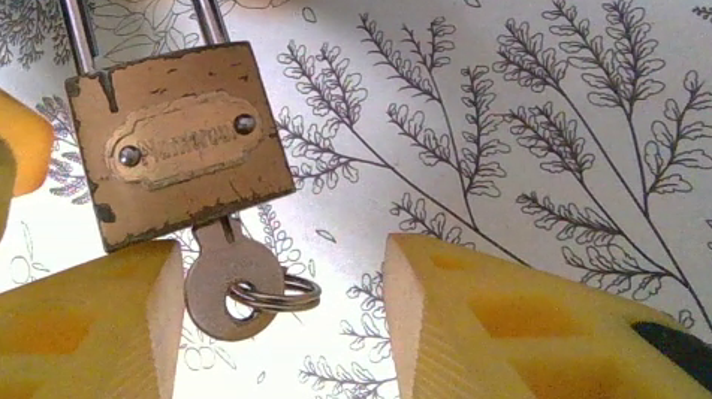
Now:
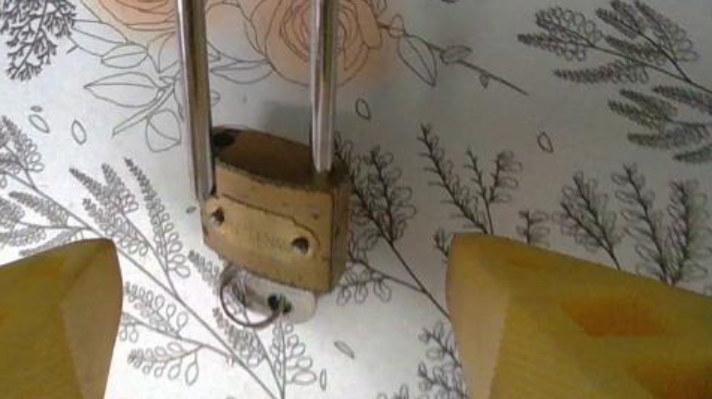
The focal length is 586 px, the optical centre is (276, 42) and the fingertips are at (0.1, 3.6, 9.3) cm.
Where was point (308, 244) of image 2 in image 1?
[251, 119]
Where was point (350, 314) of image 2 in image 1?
[326, 201]
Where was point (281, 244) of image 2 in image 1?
[225, 133]
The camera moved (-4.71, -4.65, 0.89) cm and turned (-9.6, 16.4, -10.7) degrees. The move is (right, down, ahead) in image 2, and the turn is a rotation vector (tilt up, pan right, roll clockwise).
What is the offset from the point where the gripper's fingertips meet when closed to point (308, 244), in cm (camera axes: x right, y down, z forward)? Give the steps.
Match in image 1: (251, 119)
Lens distortion: small
Without the rotation = (251, 119) rotated by (9.6, -16.4, 10.7) degrees = (72, -1)
Shift in y = -1 − 244 = -245 px
Pixels from centre = -1 − 42 = -43 px
Depth = (focal length × move down − pixels from centre × move ahead) / shift = (586 × (-4.65) − (-43) × 0.89) / (-245) = (-2724.9 − (-38.27)) / (-245) = -2686.63 / (-245) = 11.0 cm
Right of the camera = (x − centre x) × depth / focal length = (308 − 276) × 11.0 / 586 = 0.6 cm
Down from the camera = (y − centre y) × depth / focal length = (244 − 42) × 11.0 / 586 = 3.8 cm
From the fingertips = (right, down, depth) − fingertips = (0.6, 3.8, 11.0) − (0.1, 3.6, 9.3) = (0.5, 0.2, 1.7) cm
Would closing now pinch that exact spot? maybe
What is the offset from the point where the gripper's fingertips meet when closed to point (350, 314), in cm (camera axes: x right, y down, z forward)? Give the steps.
Match in image 1: (326, 201)
Lens distortion: small
Without the rotation = (326, 201) rotated by (9.6, -16.4, 10.7) degrees = (137, 92)
Shift in y = 92 − 314 = -222 px
Pixels from centre = 92 − 42 = 50 px
Depth = (focal length × move down − pixels from centre × move ahead) / shift = (586 × (-4.65) − 50 × 0.89) / (-222) = (-2724.9 − 44.5) / (-222) = -2769.4 / (-222) = 12.5 cm
Right of the camera = (x − centre x) × depth / focal length = (350 − 276) × 12.5 / 586 = 1.6 cm
Down from the camera = (y − centre y) × depth / focal length = (314 − 42) × 12.5 / 586 = 5.8 cm
From the fingertips = (right, down, depth) − fingertips = (1.6, 5.8, 12.5) − (0.1, 3.6, 9.3) = (1.5, 2.2, 3.2) cm
Would closing now pinch that exact spot? no
